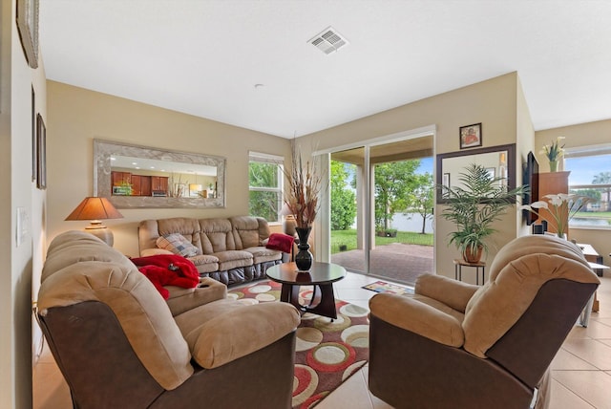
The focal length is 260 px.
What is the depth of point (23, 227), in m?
0.983
